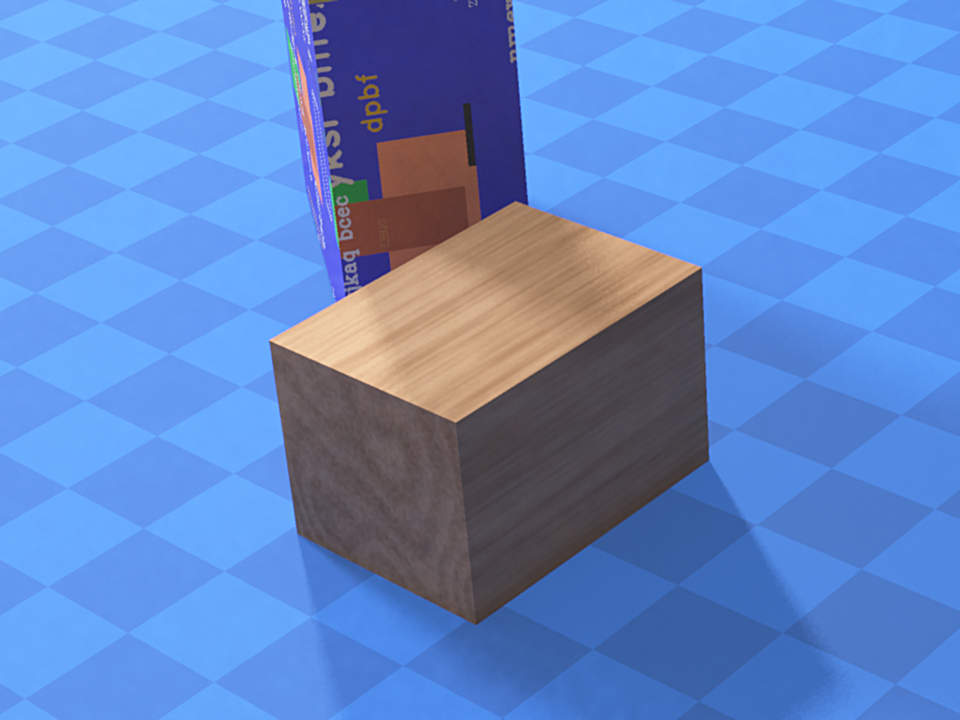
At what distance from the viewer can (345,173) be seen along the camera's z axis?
0.454m

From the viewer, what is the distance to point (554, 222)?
44.1 cm

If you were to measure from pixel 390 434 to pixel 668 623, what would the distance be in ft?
0.184

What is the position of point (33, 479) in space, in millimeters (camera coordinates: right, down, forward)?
(-85, 23, 455)

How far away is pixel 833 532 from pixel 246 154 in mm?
208

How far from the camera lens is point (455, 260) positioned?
0.431m

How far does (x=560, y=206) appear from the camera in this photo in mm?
535

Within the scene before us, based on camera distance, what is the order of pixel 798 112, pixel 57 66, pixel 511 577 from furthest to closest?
pixel 57 66, pixel 798 112, pixel 511 577

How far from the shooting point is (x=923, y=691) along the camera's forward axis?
0.381 meters

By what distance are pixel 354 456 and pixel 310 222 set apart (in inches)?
5.46

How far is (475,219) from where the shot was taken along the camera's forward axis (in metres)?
0.464

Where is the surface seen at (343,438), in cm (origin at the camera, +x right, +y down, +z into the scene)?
(-2.3, 1.3, 40.9)

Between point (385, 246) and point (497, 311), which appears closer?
point (497, 311)

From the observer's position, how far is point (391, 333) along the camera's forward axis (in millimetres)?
410

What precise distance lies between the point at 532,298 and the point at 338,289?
0.258ft

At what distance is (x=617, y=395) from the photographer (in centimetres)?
41.5

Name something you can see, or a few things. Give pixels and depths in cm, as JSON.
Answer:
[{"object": "block", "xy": [494, 406], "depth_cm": 39.0}]

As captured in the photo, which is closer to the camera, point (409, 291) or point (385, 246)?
point (409, 291)
